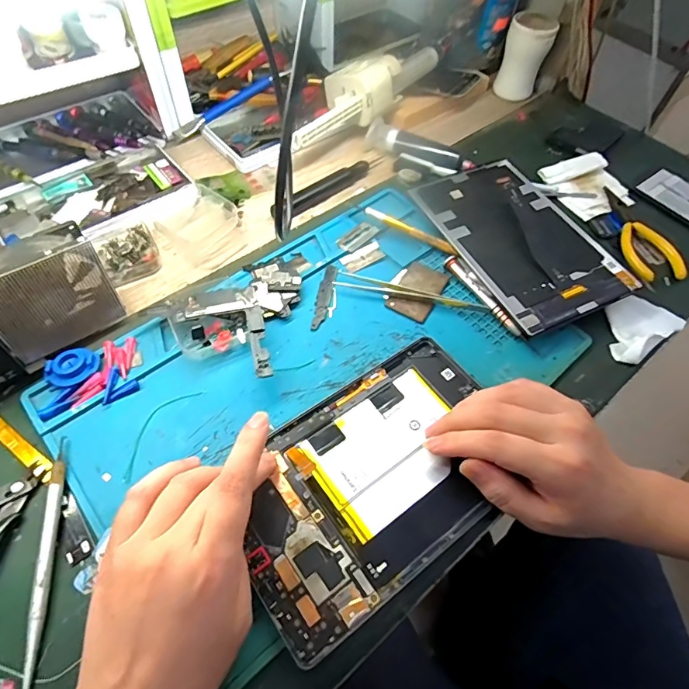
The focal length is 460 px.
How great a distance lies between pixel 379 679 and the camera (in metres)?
0.42

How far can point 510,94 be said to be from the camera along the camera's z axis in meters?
0.58

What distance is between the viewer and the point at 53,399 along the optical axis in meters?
0.33

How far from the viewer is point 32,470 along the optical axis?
0.996 ft

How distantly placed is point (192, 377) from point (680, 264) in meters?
0.44

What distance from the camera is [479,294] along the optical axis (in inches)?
15.72

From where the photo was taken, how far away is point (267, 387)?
34.4 centimetres

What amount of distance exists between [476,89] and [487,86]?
0.115 feet

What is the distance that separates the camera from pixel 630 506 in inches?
11.23

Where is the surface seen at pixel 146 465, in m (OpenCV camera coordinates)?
(-0.134, 0.082, 0.310)

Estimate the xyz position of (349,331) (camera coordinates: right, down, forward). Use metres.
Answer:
(0.004, -0.011, 0.380)

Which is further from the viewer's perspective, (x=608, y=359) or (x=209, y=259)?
(x=209, y=259)

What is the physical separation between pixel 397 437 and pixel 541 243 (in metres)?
0.23

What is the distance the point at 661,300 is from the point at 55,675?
0.52 m

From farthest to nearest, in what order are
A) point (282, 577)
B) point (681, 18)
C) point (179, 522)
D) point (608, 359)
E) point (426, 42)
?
point (681, 18)
point (426, 42)
point (608, 359)
point (282, 577)
point (179, 522)

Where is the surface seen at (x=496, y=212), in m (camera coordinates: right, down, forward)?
(0.142, -0.124, 0.430)

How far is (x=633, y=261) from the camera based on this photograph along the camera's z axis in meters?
0.43

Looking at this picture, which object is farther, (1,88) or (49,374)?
(1,88)

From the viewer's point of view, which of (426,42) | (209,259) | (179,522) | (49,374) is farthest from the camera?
(426,42)

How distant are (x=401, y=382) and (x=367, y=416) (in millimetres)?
39

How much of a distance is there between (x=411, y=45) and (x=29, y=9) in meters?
0.43

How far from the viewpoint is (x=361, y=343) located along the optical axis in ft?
1.23

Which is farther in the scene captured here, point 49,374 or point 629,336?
point 629,336
